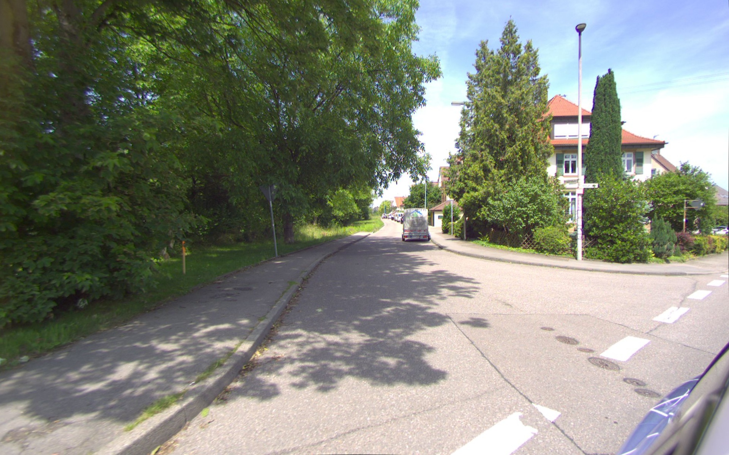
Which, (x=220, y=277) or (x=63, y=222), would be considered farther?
(x=220, y=277)

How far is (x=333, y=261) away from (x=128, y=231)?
8.89m

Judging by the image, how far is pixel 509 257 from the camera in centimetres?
1466

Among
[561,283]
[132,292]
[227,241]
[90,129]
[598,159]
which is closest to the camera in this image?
[90,129]

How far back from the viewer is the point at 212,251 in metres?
16.3

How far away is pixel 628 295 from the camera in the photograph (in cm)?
830

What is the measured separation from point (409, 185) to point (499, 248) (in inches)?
2300

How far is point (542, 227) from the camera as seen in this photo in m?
15.6

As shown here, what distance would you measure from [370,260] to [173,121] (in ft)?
32.5

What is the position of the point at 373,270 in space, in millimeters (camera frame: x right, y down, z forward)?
(423, 1368, 11205)

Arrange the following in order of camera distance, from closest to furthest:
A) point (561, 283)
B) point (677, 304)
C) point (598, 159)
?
1. point (677, 304)
2. point (561, 283)
3. point (598, 159)

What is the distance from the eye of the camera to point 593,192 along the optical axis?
16.0m

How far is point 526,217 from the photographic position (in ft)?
53.3

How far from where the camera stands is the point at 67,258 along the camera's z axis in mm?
4711

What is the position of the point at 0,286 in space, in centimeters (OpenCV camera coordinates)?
(-413, 70, 433)

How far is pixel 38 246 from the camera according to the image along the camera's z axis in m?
4.58

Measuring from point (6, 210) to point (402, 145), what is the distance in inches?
518

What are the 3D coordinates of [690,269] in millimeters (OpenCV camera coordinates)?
(11339, 1526, 12931)

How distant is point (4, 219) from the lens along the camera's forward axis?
422cm

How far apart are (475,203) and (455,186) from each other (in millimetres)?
1985

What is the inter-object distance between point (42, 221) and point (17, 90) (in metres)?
1.52

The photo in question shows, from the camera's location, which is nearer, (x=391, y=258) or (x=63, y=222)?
(x=63, y=222)
